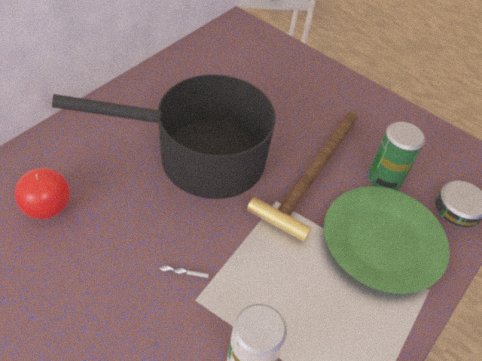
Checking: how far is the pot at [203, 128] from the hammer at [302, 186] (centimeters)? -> About 23.2 cm
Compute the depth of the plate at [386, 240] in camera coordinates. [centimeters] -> About 87.2 cm
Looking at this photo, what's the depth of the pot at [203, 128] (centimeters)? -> About 100.0 cm
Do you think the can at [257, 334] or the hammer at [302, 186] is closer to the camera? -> The can
